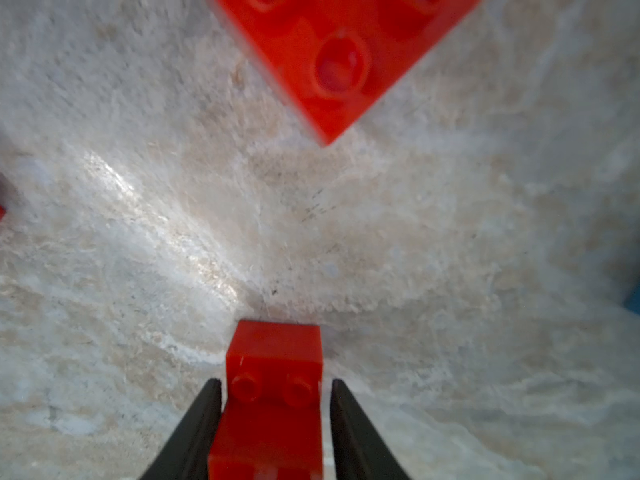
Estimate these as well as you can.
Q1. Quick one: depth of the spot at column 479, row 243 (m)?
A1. Around 0.098 meters.

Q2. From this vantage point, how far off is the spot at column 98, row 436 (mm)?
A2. Around 115 millimeters.

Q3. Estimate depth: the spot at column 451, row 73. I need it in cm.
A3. Around 8.4 centimeters.

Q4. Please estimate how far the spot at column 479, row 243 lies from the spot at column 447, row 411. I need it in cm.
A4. Around 6.5 centimeters.

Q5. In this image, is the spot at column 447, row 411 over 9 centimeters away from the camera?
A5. Yes.

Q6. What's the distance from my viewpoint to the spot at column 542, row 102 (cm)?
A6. Around 8.7 centimeters.

